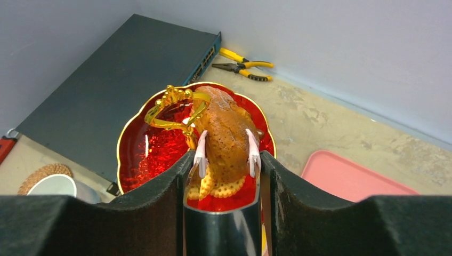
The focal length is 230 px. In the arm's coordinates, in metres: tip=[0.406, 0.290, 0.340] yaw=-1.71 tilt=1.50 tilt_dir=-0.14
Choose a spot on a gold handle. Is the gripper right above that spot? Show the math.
Gold handle: pixel (175, 95)
Going straight down, the gripper lands at: (233, 189)
Offset right in the picture: about -0.034 m
Offset up in the picture: about 0.037 m
Picture right, in the arm's axes = (cos(yaw), sin(yaw)) = (cos(-1.71), sin(-1.71)) = (-0.139, -0.990)
Picture up, in the arm's axes = (-sin(yaw), cos(yaw)) = (0.990, -0.139)
Move = offset right * picture right + offset up * picture up = -0.034 * (-0.139, -0.990) + 0.037 * (0.990, -0.139) = (0.041, 0.029) m
Target = tip + move = (0.406, 0.290) + (0.041, 0.029) = (0.447, 0.319) m
Distance to move = sqrt(0.041^2 + 0.029^2) = 0.050 m
Lined up (within 0.02 m)? 0.050 >= 0.02, so no
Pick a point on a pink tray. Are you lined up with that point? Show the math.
Pink tray: pixel (331, 173)
Going straight down, the gripper lands at: (233, 189)
Offset right in the picture: about 0.182 m
Offset up in the picture: about 0.119 m
Picture right, in the arm's axes = (cos(yaw), sin(yaw)) = (cos(-1.71), sin(-1.71)) = (-0.139, -0.990)
Picture up, in the arm's axes = (-sin(yaw), cos(yaw)) = (0.990, -0.139)
Move = offset right * picture right + offset up * picture up = 0.182 * (-0.139, -0.990) + 0.119 * (0.990, -0.139) = (0.093, -0.197) m
Target = tip + move = (0.406, 0.290) + (0.093, -0.197) = (0.499, 0.093) m
Distance to move = sqrt(0.093^2 + (-0.197)^2) = 0.218 m
Lined up (within 0.02 m)? 0.218 >= 0.02, so no
